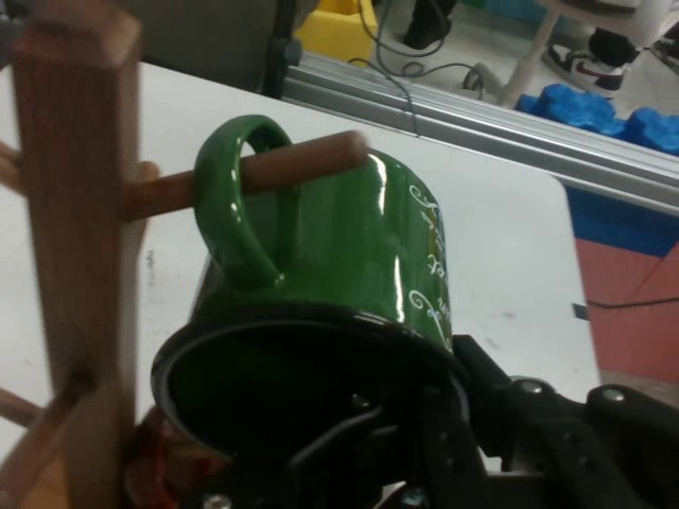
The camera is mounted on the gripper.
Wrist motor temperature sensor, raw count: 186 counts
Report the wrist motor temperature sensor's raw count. 186 counts
Give the depth of the point at (126,177) relative to the camera. I need it in cm. Leave out the unit. 16.3
Can you measure the point at (490,210) to the wooden peg near (308,161)? I need it in cm. Leave out the unit. 54.7
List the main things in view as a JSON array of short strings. ["green mug", "wooden rack with pegs", "black gripper", "white tabletop", "metal rail", "black cable", "yellow container", "blue objects", "shoe"]
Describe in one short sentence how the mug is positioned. The mug is tipped on its side with a wooden peg through its handle.
depth of the point at (79,441)
I need it in cm. Leave out the unit. 23.5
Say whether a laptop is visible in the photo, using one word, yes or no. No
Distance of the wooden peg near (308,161) from the lens? I need it in cm. Leave out the unit. 15.2
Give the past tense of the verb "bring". Brought
